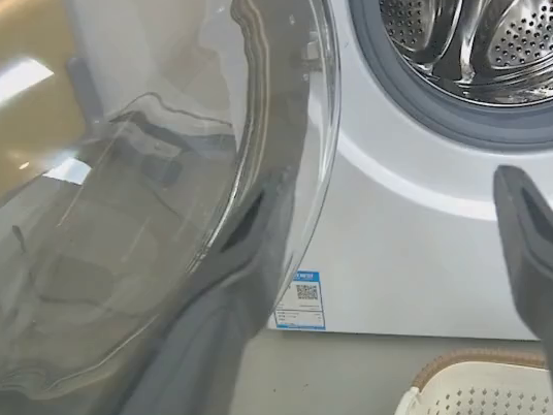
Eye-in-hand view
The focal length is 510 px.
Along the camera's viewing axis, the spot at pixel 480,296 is 612 mm out.
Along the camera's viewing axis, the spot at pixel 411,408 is 470 mm out.
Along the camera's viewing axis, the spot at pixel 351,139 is 547 mm out.
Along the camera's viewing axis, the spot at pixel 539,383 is 486 mm out.
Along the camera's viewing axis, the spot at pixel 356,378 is 688 mm out.
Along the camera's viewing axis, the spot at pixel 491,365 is 500 mm out.
